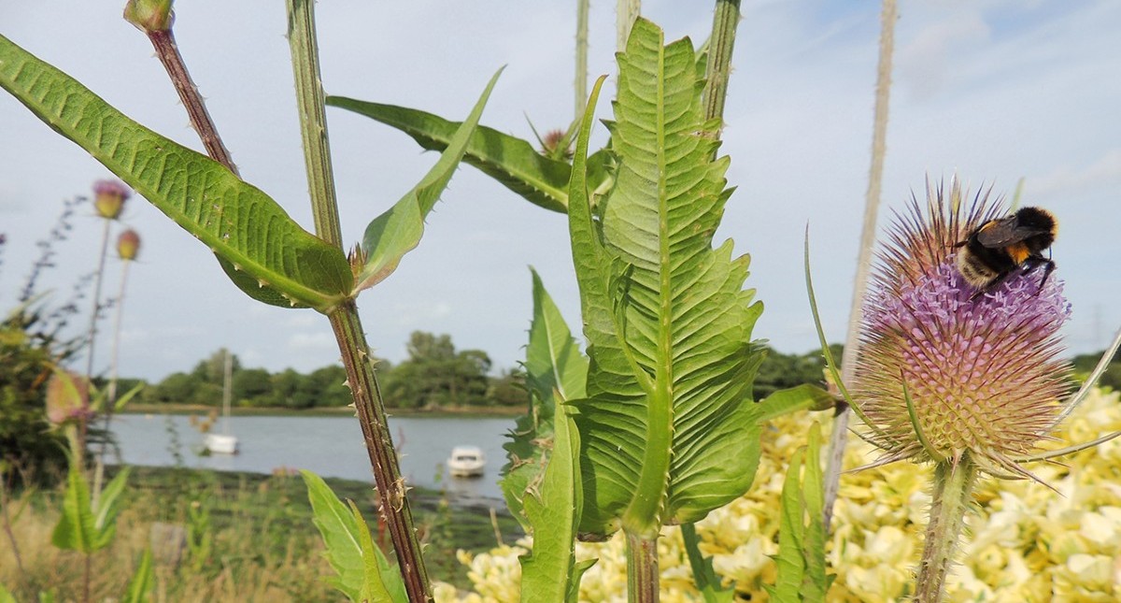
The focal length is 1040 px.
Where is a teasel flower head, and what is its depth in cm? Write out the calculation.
Pixel: (957, 347)
Edges: (929, 192), (982, 469)
Size in the image = √((982 − 929)² + (469 − 192)²) = 282 px
Actual size ≈ 6.5 cm
Depth = focal length × actual size / size in the image = 1040 × 6.5 / 282 = 24.0 cm
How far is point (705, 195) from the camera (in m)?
0.20
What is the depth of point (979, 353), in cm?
23.8
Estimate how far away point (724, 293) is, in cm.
20.3
